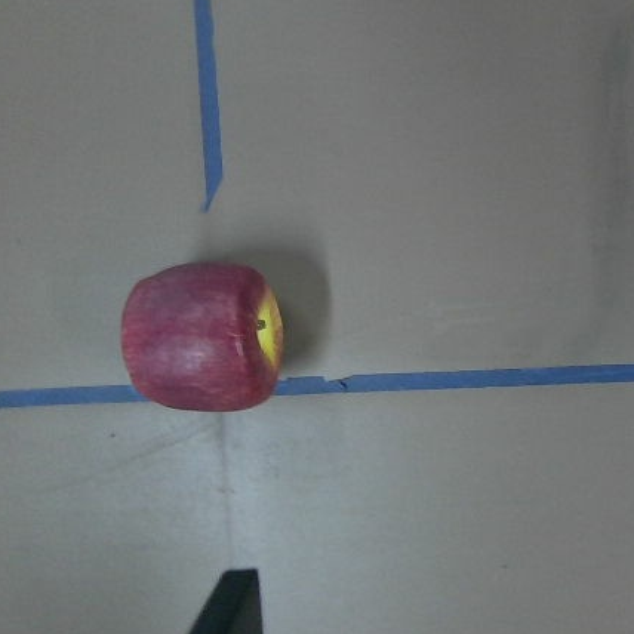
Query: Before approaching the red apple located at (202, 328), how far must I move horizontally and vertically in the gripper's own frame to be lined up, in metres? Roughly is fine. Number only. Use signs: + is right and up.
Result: [-0.11, 0.04]
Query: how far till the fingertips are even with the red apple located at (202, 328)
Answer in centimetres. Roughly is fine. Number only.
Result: 16
